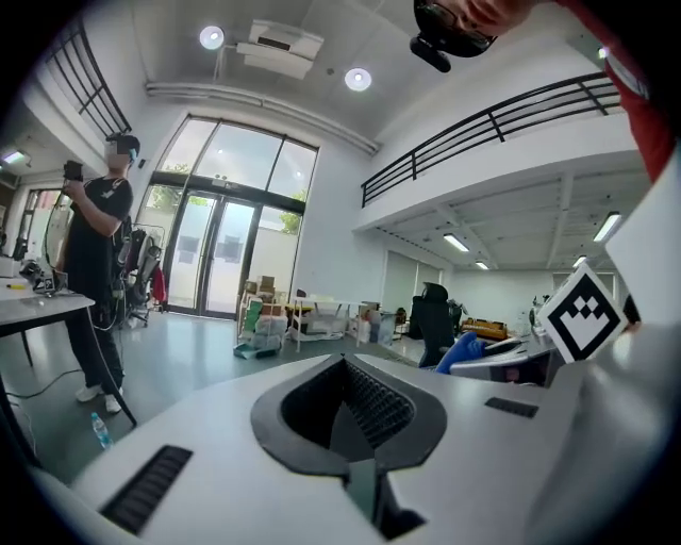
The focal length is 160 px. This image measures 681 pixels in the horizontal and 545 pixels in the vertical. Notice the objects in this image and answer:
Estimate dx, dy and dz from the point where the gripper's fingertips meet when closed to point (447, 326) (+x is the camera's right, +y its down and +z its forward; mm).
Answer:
(961, 416, 1146)

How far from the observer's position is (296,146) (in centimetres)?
334.2

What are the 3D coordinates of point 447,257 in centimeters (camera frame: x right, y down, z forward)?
(406.5, -65.3, 541.0)

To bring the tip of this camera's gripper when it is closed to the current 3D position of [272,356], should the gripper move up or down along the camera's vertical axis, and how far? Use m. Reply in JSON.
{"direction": "down", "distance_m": 0.987}

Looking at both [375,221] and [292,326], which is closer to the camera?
[292,326]

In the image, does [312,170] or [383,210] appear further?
[312,170]

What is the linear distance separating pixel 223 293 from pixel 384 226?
3959mm

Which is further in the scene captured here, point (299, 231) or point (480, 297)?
point (480, 297)

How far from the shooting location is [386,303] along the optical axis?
4501 mm

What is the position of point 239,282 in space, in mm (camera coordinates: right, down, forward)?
(-1982, 166, 2888)

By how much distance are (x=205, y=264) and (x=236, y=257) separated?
632mm

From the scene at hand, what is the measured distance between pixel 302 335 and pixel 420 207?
115.87 inches

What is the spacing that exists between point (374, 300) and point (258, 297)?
2.860 meters

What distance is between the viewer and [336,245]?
3611 millimetres

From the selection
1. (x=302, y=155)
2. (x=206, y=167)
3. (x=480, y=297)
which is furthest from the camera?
(x=480, y=297)

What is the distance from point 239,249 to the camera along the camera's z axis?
2901mm

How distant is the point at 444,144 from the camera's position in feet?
6.512

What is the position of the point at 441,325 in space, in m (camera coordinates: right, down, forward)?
(0.881, 0.445, 1.233)

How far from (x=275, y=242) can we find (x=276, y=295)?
112.1cm

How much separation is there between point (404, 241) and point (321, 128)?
12.703 feet

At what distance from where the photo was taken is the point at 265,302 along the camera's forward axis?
7.560 feet

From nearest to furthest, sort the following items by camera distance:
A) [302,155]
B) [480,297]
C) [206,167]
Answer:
[206,167] → [302,155] → [480,297]

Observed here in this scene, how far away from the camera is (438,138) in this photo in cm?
201.5

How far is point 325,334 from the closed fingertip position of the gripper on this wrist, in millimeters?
3062

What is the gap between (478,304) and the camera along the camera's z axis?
5245mm

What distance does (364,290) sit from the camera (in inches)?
157.67

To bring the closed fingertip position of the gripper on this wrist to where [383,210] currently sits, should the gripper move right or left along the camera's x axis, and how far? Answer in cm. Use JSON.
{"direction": "right", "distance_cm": 82.9}
